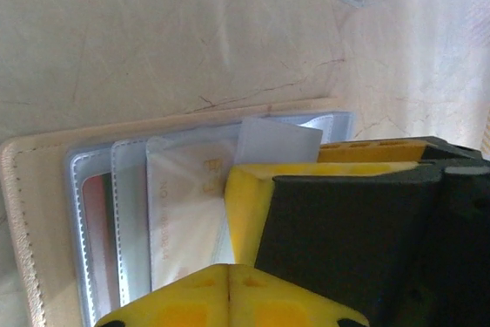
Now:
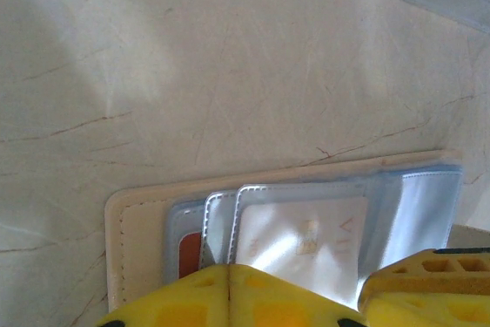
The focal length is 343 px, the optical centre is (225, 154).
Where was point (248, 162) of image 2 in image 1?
[130, 106]
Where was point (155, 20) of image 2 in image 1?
out of view
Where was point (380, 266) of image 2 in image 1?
hidden
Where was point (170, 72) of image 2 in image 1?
[35, 11]
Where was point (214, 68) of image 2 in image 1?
[83, 11]
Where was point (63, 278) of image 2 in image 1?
out of view
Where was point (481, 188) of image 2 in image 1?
hidden
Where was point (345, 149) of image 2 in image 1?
[228, 99]
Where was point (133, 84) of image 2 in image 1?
out of view
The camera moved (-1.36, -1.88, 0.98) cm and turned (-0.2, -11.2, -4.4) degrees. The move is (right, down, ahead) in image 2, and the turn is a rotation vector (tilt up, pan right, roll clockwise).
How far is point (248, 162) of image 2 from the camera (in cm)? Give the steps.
Match in image 1: (130, 106)
Lens distortion: small
Corrected for the turn = (130, 106) rotated by (0.2, 11.2, 4.4) degrees = (203, 102)
Shift in y = 102 - 162 = -60 px
Pixels from centre = 102 - 154 = -52 px
Depth = (focal length · move down - pixels from centre · move ahead) / shift = (343 · (-1.88) - (-52) · 0.98) / (-60) = (-644.84 - (-50.96)) / (-60) = -593.88 / (-60) = 9.9 cm
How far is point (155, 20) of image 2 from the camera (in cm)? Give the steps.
Match in image 1: out of view, so can't triangulate
Depth by eye ≈ 7.4 cm
